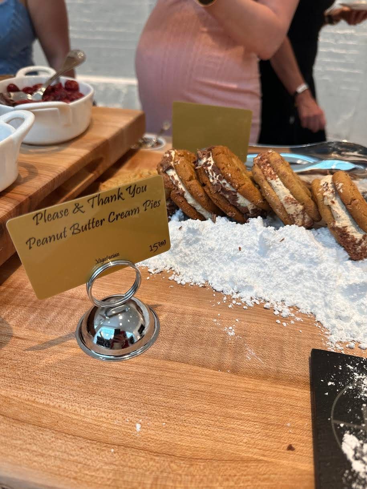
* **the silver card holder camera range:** 0.27 m
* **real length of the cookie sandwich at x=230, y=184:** 0.05 m
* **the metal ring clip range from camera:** 0.28 m
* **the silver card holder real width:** 0.04 m
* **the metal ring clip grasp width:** 0.03 m
